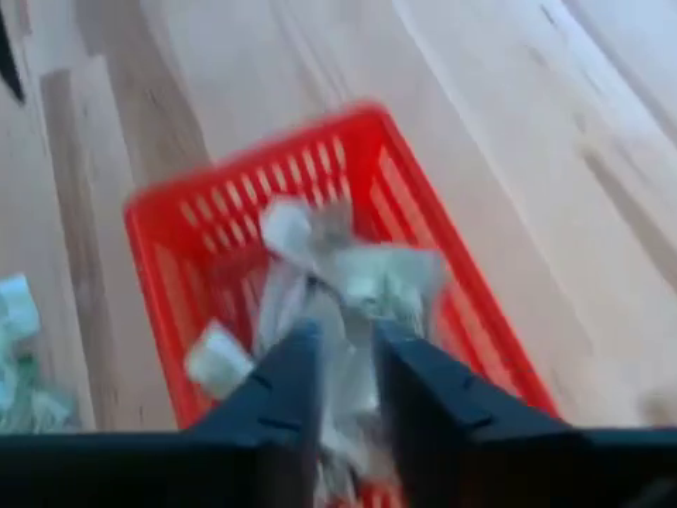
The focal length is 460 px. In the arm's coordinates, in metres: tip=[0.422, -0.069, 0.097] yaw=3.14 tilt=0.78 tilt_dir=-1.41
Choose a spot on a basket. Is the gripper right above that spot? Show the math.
Basket: pixel (344, 160)
Going straight down, the gripper lands at: (365, 371)
Offset right in the image: about -0.005 m
Offset up in the image: about 0.092 m
Image right, in the arm's axes = (cos(yaw), sin(yaw)) = (cos(3.14), sin(3.14)) = (-1.000, 0.002)
Image up, in the arm's axes = (-sin(yaw), cos(yaw)) = (-0.002, -1.000)
Move = offset right * image right + offset up * image up = -0.005 * (-1.000, 0.002) + 0.092 * (-0.002, -1.000) = (0.005, -0.092) m
Goal = tip + move = (0.422, -0.069) + (0.005, -0.092) = (0.427, -0.161) m
Distance to move = sqrt(0.005^2 + (-0.092)^2) = 0.092 m
Lined up (within 0.02 m)? 0.092 >= 0.02, so no
